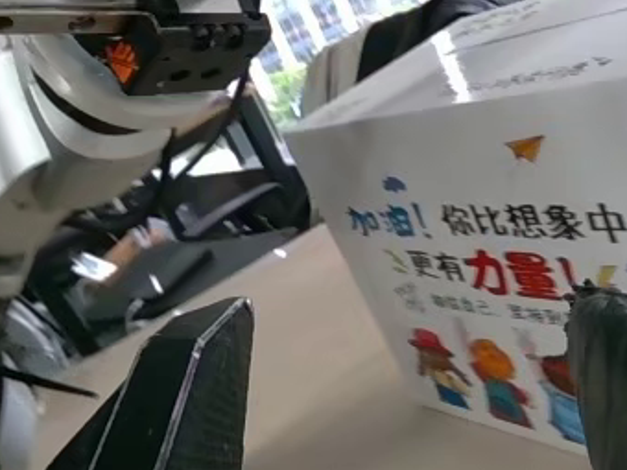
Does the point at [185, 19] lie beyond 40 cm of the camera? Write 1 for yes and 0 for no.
0
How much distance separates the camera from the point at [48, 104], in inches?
approximately 9.2 in
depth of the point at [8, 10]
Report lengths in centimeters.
approximately 15.6 cm
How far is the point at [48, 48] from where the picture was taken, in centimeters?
approximately 20.6 cm
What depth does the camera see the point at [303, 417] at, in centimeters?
approximately 37.2 cm
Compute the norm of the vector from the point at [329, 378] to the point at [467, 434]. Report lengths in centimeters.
approximately 10.6 cm
